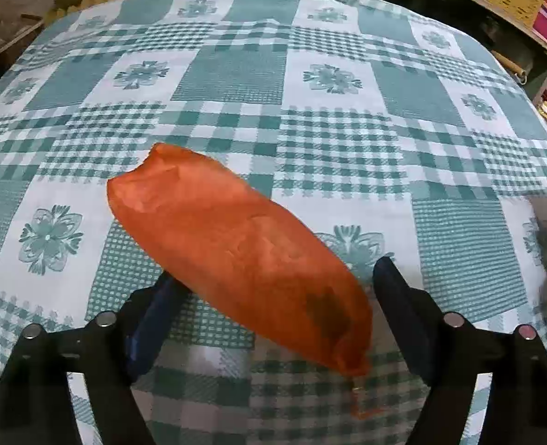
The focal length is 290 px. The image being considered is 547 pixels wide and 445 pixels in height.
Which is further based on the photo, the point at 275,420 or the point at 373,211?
the point at 373,211

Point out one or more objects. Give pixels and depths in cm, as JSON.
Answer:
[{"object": "checked tablecloth", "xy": [233, 79], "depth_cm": 19.1}, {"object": "orange wrapper", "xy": [233, 246], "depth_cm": 9.9}]

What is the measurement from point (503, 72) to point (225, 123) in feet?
1.347

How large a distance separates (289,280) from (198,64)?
7.53 inches

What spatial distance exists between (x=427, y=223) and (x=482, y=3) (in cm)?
69.7

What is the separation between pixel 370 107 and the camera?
186 millimetres

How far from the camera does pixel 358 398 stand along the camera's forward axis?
0.099 metres

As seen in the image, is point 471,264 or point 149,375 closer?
point 149,375

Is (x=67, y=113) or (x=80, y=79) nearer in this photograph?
(x=67, y=113)

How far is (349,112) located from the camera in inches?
7.14

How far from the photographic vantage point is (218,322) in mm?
113

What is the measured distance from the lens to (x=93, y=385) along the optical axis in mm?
50

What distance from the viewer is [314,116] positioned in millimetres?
177

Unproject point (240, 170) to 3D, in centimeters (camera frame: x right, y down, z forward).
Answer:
(-1.8, -2.8, 15.1)

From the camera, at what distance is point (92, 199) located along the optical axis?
5.30 inches

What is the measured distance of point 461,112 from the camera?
201mm

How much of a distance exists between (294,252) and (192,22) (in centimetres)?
28.0

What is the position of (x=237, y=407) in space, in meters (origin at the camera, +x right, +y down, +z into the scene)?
(-0.014, 0.074, 0.096)
